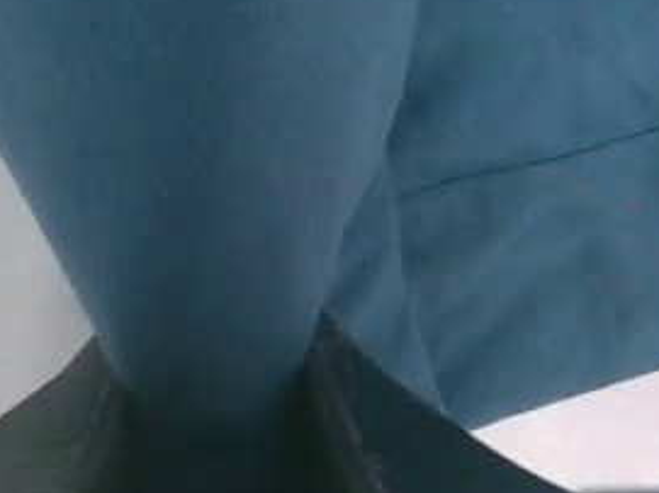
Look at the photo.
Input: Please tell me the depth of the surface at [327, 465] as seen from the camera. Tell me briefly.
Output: Looks like 96 millimetres.
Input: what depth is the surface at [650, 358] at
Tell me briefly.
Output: Depth: 243 millimetres.
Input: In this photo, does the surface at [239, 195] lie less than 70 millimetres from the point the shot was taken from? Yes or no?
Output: no
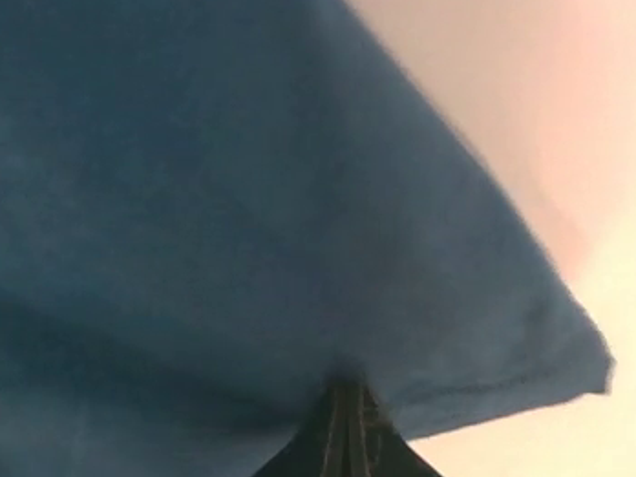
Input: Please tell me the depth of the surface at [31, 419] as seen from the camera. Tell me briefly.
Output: Looks like 132 millimetres.
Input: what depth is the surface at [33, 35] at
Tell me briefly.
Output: Depth: 103 millimetres.
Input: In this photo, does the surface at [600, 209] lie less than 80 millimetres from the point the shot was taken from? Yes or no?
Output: no
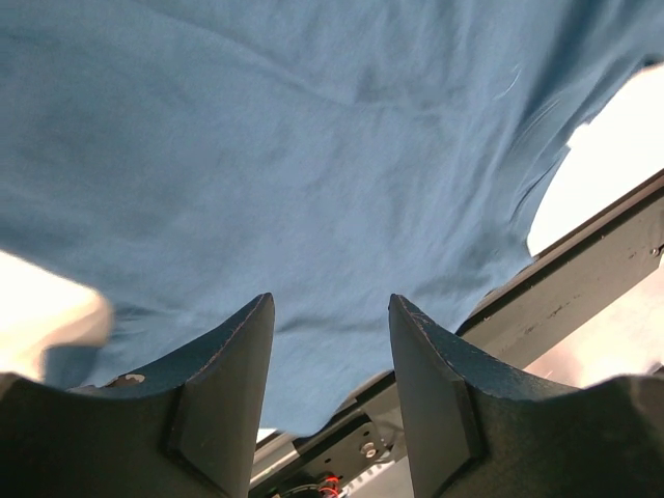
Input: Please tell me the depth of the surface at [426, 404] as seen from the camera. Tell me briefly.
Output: Looks like 89 millimetres.
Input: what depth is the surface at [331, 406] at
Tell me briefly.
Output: Depth: 322 millimetres.
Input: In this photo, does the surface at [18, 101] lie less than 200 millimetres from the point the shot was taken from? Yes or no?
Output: yes
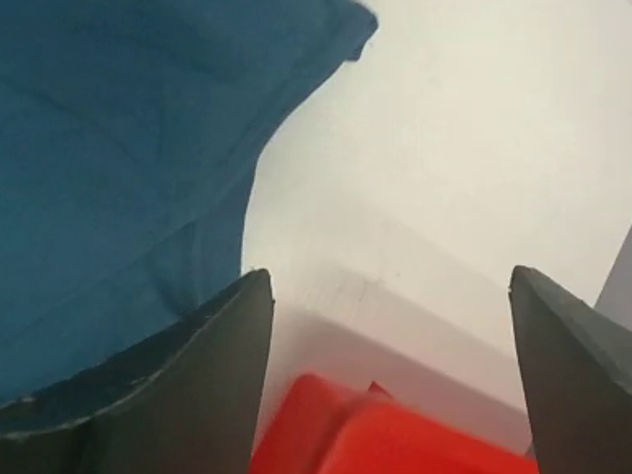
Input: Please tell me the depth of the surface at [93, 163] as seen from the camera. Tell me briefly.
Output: Looks like 270 millimetres.
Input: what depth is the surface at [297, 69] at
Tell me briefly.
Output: Depth: 304 millimetres.
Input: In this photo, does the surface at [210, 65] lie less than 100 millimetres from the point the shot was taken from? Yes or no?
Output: no
